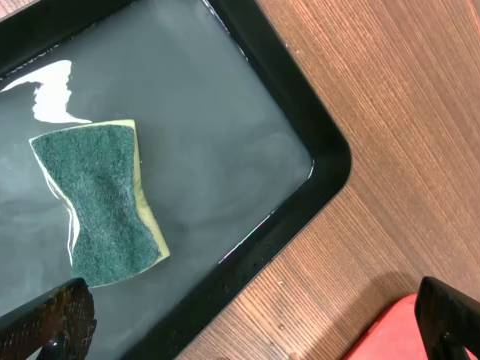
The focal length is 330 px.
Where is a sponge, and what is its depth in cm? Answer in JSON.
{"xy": [86, 154], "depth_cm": 16.9}
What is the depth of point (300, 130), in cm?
24.7
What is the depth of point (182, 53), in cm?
21.9
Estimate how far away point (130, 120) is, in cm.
20.6
